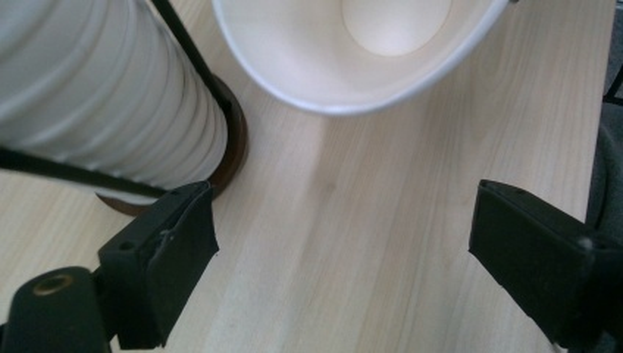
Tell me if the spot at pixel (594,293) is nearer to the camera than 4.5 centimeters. No
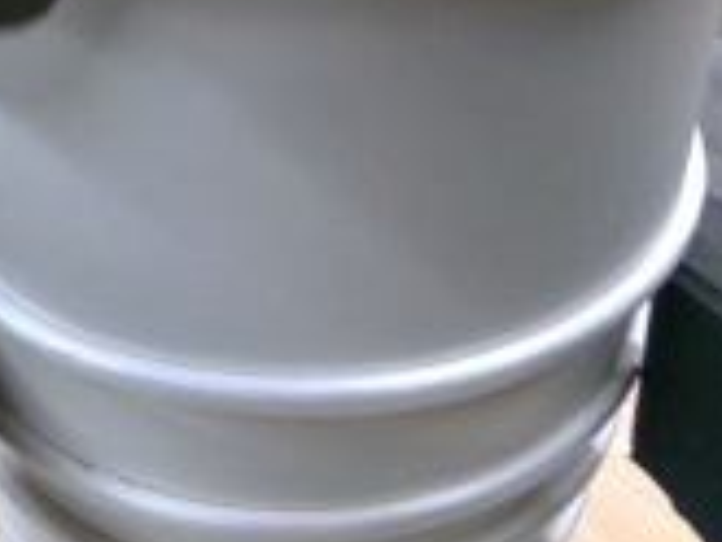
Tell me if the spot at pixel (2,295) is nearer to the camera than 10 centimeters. Yes
